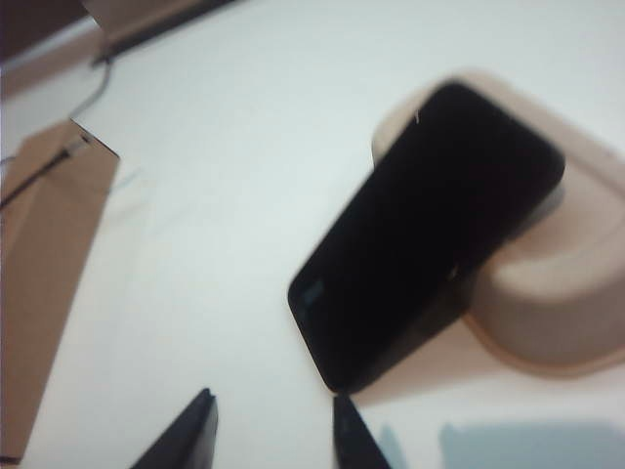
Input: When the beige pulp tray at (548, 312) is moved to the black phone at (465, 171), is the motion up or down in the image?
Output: up
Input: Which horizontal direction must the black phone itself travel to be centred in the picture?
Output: left
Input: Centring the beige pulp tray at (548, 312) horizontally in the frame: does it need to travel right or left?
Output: left
